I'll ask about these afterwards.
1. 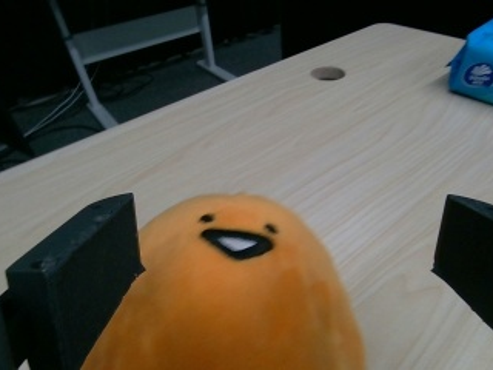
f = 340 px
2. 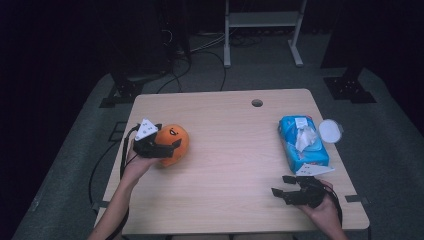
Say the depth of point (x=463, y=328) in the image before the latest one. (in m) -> 0.20 m
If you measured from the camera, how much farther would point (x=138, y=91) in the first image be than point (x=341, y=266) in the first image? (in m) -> 1.87 m
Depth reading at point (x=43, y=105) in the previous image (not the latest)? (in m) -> 2.06 m
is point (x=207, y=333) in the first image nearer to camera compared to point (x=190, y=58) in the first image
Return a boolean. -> True
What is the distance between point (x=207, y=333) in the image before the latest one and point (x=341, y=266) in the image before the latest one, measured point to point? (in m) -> 0.16 m
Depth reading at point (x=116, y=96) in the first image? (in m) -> 2.08 m
